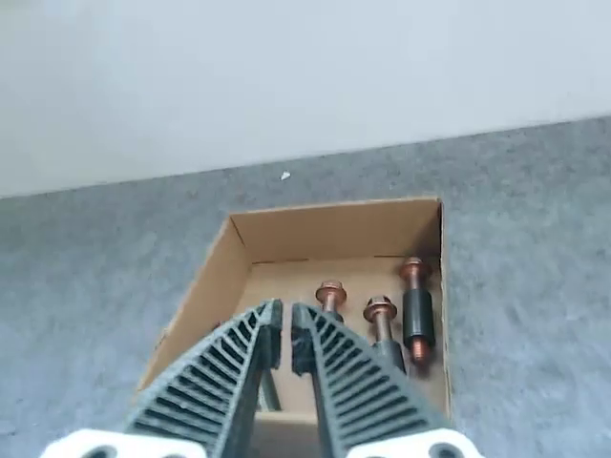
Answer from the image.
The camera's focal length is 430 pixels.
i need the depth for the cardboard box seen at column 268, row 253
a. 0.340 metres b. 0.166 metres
a

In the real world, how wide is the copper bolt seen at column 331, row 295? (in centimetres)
1.7 centimetres

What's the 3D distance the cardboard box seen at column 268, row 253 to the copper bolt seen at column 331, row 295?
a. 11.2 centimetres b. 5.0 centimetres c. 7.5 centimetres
c

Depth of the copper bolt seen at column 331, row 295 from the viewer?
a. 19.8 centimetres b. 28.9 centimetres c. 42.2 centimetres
b

